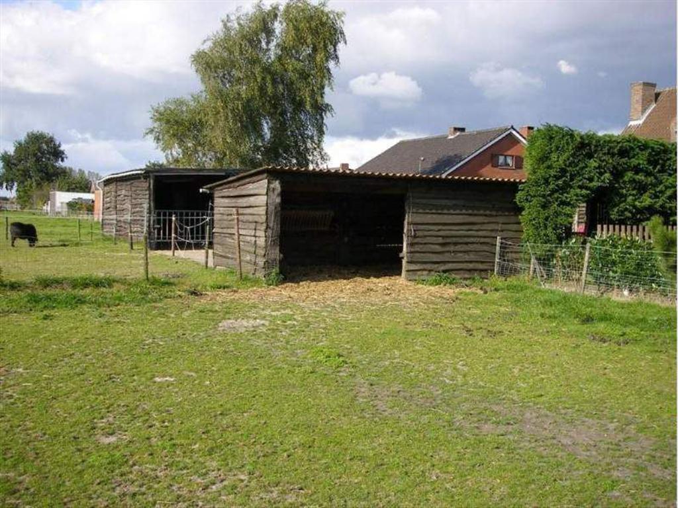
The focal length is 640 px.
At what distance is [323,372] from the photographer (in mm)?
7043

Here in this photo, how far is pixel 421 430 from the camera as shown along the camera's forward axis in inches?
210

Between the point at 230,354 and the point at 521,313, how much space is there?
5556 millimetres

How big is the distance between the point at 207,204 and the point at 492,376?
77.7 feet

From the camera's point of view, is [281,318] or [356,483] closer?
[356,483]

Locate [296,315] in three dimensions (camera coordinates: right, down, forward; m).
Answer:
(-0.70, 1.00, 10.51)

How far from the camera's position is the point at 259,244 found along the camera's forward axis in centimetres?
1455

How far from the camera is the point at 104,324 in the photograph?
9.25m

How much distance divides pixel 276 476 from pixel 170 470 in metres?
0.75

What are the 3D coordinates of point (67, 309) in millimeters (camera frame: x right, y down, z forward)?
(-4368, 889, 10305)

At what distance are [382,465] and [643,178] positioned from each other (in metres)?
13.1

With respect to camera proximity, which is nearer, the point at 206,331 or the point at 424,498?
the point at 424,498

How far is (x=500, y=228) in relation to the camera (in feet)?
54.0

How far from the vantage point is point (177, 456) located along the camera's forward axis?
184 inches

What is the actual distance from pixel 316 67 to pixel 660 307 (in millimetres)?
24599

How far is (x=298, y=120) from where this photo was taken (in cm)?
3422

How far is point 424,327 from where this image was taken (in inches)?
384

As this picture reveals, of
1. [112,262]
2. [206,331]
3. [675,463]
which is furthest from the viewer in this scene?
[112,262]

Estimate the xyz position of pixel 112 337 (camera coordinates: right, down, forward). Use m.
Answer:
(-2.98, 1.10, 8.43)

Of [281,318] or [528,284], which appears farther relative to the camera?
[528,284]

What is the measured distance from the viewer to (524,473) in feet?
14.9

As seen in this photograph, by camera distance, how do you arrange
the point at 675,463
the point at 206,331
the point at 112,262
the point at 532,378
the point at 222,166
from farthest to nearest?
the point at 222,166
the point at 112,262
the point at 206,331
the point at 532,378
the point at 675,463

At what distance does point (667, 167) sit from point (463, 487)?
13634mm
